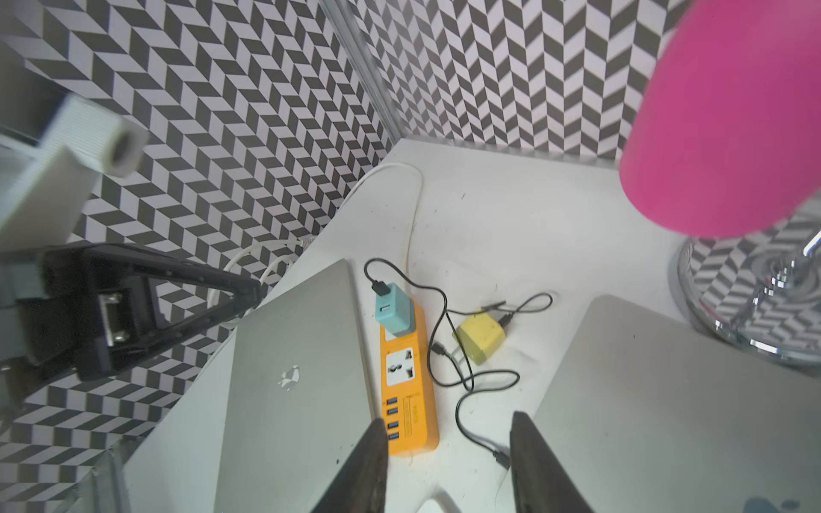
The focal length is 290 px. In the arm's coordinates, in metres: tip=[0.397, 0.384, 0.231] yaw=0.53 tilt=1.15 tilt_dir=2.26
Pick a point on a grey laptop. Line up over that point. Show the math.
Grey laptop: pixel (300, 412)
Going straight down, the gripper lands at: (497, 475)
Gap right in the image ≈ -0.225 m
Gap up in the image ≈ 0.060 m
Image right, in the arm's axes = (cos(yaw), sin(yaw)) = (cos(0.53), sin(0.53)) = (0.863, 0.506)
Image up, in the arm's axes = (-sin(yaw), cos(yaw)) = (-0.506, 0.863)
Move = gap right × image right + gap up × image up = -0.225 × (0.863, 0.506) + 0.060 × (-0.506, 0.863) = (-0.225, -0.062) m
New position = tip + move = (0.397, 0.384) + (-0.225, -0.062) = (0.172, 0.322) m
Distance to move = √((-0.225)² + (-0.062)²) = 0.233 m
Lined up to begin with (within 0.02 m)? 0.233 ≥ 0.02, so no
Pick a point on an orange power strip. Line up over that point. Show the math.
Orange power strip: pixel (409, 405)
Going straight down, the gripper lands at: (497, 475)
Gap right in the image ≈ -0.078 m
Gap up in the image ≈ 0.054 m
Image right, in the arm's axes = (cos(yaw), sin(yaw)) = (cos(0.53), sin(0.53)) = (0.863, 0.506)
Image up, in the arm's axes = (-sin(yaw), cos(yaw)) = (-0.506, 0.863)
Move = gap right × image right + gap up × image up = -0.078 × (0.863, 0.506) + 0.054 × (-0.506, 0.863) = (-0.095, 0.007) m
New position = tip + move = (0.397, 0.384) + (-0.095, 0.007) = (0.302, 0.391) m
Distance to move = √((-0.095)² + 0.007²) = 0.095 m
Lined up to begin with (within 0.02 m)? 0.095 ≥ 0.02, so no
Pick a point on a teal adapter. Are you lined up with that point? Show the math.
Teal adapter: pixel (394, 305)
Going straight down, the gripper lands at: (497, 475)
Gap right in the image ≈ -0.081 m
Gap up in the image ≈ 0.138 m
Image right, in the arm's axes = (cos(yaw), sin(yaw)) = (cos(0.53), sin(0.53)) = (0.863, 0.506)
Image up, in the arm's axes = (-sin(yaw), cos(yaw)) = (-0.506, 0.863)
Move = gap right × image right + gap up × image up = -0.081 × (0.863, 0.506) + 0.138 × (-0.506, 0.863) = (-0.140, 0.078) m
New position = tip + move = (0.397, 0.384) + (-0.140, 0.078) = (0.257, 0.462) m
Distance to move = √((-0.140)² + 0.078²) = 0.160 m
Lined up (within 0.02 m)? 0.160 ≥ 0.02, so no
